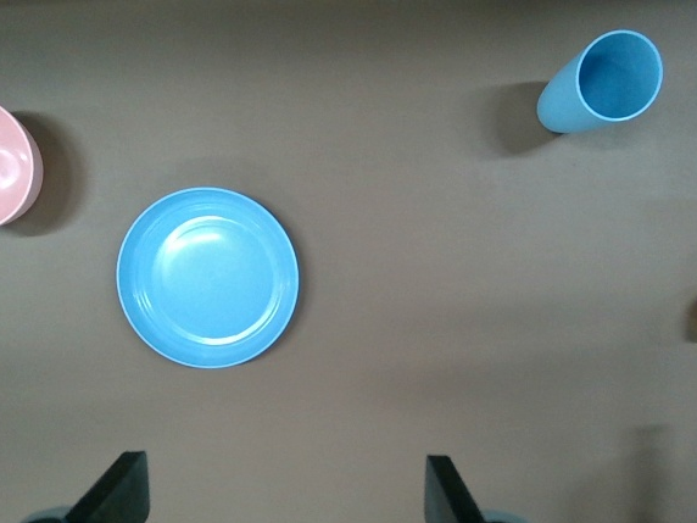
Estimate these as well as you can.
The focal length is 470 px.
How wide should I open the fingers to get around the blue plate? Use meters. Roughly is fine. about 0.20m
What is the distance between the camera and the blue plate? Use meters. Roughly is fine. about 0.53m
